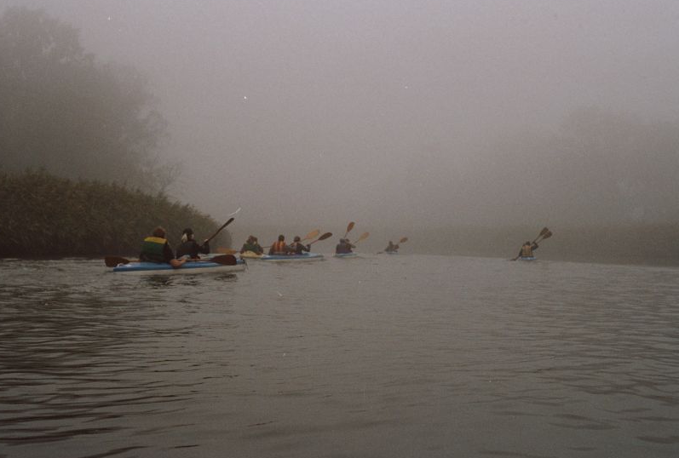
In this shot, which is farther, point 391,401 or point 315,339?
point 315,339

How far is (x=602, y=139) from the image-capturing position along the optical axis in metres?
50.5

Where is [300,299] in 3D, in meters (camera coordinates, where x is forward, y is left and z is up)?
(11.89, 0.69, -1.24)

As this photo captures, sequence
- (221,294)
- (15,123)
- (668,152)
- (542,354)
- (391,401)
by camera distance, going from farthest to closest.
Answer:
1. (668,152)
2. (15,123)
3. (221,294)
4. (542,354)
5. (391,401)

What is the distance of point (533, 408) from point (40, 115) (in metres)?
41.0

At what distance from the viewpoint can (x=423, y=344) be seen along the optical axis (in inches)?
289

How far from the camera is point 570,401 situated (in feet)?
16.4

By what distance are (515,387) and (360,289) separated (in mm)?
9182

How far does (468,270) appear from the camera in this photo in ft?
71.6

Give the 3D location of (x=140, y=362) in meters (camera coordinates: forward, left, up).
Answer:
(5.97, 1.76, -1.18)

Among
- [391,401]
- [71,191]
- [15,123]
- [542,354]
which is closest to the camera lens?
[391,401]

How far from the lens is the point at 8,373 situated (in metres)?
5.35

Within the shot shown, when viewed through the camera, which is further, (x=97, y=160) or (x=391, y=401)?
(x=97, y=160)

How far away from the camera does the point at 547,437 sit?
411 cm

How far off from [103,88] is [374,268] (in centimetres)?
2861

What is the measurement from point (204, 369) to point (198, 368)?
0.21 feet

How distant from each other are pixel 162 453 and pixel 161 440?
0.22 m

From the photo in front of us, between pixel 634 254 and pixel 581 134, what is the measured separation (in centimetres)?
1905

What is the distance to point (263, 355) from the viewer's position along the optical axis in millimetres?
6474

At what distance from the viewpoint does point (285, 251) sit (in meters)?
24.9

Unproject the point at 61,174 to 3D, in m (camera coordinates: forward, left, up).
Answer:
(38.65, 16.03, 3.12)

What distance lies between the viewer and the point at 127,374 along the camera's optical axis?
543cm

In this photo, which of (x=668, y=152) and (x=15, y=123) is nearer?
(x=15, y=123)
